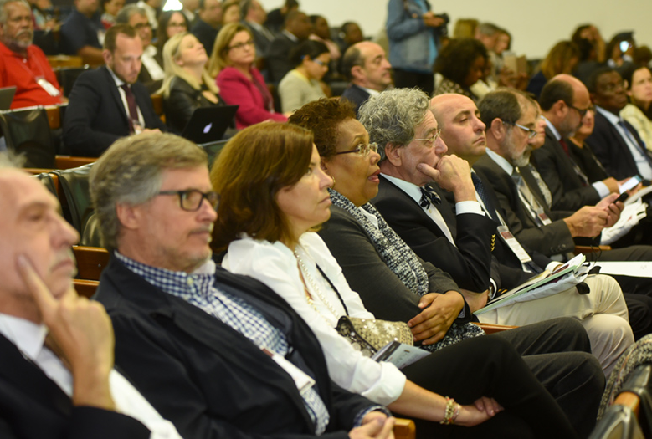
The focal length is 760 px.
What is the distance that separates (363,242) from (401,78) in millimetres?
3916

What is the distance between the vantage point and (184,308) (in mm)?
1386

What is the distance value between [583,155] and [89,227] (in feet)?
10.3

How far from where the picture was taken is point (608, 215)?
10.8 ft

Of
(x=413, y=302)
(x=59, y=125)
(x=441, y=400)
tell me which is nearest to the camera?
(x=441, y=400)

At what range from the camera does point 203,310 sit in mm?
1422

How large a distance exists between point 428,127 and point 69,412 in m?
1.77

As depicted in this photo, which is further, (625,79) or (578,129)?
(625,79)

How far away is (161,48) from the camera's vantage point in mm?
6616

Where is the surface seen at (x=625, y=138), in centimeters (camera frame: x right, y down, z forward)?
(203, -55, 510)

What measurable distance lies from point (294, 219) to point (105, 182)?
50 centimetres

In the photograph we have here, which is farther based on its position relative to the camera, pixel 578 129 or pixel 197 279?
pixel 578 129

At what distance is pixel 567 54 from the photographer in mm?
6485

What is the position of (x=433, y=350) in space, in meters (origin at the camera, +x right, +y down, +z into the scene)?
(0.31, 0.38, 2.18)

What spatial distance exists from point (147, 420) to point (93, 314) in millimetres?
206

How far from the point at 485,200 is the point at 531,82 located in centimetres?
405

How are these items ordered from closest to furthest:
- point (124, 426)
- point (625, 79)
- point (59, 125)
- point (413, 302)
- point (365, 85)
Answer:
point (124, 426)
point (413, 302)
point (59, 125)
point (365, 85)
point (625, 79)

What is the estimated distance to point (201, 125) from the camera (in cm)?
391

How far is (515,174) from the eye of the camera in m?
3.36

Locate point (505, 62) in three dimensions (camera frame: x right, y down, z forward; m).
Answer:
(1.88, -1.65, 7.92)

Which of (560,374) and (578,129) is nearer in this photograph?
(560,374)

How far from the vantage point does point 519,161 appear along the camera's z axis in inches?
133

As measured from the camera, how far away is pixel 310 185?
176 centimetres
